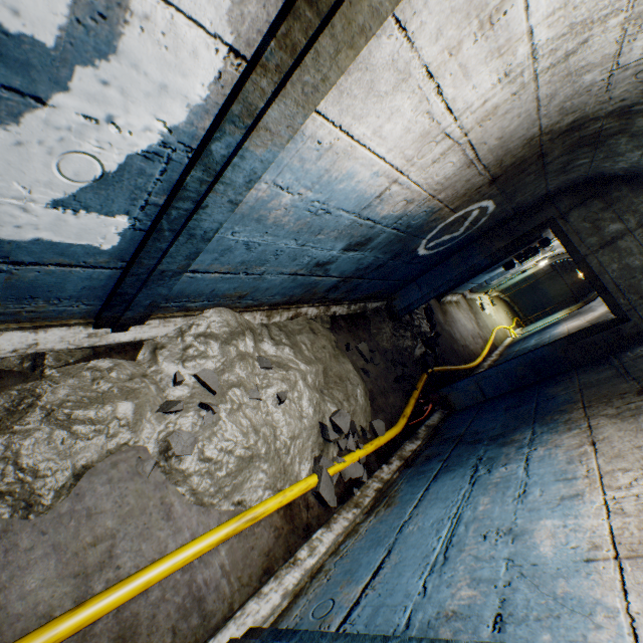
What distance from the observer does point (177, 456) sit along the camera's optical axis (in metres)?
1.73

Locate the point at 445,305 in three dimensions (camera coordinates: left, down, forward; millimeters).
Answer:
(-2736, -343, 7090)

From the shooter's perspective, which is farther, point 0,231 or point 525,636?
point 0,231

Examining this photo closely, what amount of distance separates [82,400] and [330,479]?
1.66 m

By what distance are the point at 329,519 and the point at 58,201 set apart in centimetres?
229

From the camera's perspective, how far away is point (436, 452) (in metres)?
2.82

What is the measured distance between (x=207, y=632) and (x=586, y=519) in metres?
1.69

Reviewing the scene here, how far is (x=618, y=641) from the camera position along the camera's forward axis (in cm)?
77

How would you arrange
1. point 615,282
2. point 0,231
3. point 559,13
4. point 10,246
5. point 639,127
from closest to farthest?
point 0,231 → point 10,246 → point 559,13 → point 639,127 → point 615,282

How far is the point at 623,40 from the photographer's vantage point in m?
1.38

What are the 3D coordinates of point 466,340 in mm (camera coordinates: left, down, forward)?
(-3124, 400, 6918)

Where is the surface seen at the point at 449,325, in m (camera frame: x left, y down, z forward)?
(-2.62, 0.07, 6.59)

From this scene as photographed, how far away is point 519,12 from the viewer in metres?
1.11

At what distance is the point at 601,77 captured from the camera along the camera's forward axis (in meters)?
1.61

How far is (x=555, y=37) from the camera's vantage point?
127 cm

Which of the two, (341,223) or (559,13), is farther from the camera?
(341,223)

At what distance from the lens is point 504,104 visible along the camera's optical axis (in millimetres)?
1577

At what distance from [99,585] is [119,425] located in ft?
2.08

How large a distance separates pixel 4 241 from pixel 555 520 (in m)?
2.22

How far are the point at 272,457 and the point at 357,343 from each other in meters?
1.88

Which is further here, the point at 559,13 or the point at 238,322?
the point at 238,322

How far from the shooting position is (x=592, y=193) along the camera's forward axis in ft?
10.4

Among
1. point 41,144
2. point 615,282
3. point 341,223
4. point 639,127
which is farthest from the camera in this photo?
point 615,282
